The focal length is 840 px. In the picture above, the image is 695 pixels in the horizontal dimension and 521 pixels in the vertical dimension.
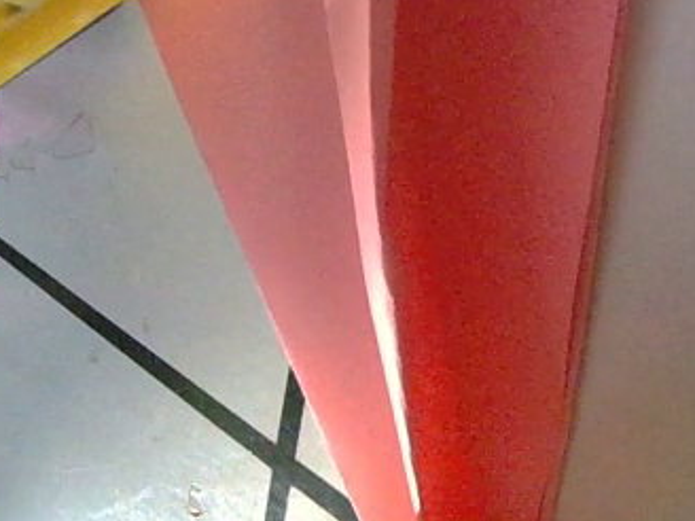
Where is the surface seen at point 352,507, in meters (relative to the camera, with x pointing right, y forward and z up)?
(0.001, 0.108, -0.032)

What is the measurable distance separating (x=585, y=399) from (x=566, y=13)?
0.04m

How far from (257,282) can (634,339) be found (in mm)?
56

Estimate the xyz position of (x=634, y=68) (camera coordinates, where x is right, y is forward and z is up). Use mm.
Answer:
(26, 75, 18)

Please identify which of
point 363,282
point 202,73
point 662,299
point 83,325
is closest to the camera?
point 662,299

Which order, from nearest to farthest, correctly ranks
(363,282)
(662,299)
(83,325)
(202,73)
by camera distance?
(662,299)
(363,282)
(202,73)
(83,325)

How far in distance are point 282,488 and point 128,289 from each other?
0.150ft

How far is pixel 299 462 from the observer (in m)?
0.12

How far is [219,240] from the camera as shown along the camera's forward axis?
12.3 centimetres

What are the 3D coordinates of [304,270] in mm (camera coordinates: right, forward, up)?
(-5, 108, -1)

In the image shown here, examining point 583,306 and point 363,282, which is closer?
point 583,306

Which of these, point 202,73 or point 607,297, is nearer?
point 607,297

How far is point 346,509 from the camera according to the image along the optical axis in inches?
4.29

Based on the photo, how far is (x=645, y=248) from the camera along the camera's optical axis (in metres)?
0.08

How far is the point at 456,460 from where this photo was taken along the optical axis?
9.0 cm

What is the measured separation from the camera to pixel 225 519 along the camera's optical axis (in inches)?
5.06

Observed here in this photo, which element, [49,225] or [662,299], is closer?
[662,299]

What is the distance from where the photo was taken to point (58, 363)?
6.44 inches

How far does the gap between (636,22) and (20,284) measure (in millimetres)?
137

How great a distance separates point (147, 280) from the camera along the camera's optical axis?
0.14m

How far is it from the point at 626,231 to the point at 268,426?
0.204ft

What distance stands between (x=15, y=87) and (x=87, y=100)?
28 millimetres

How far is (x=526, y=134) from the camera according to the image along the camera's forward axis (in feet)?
0.27
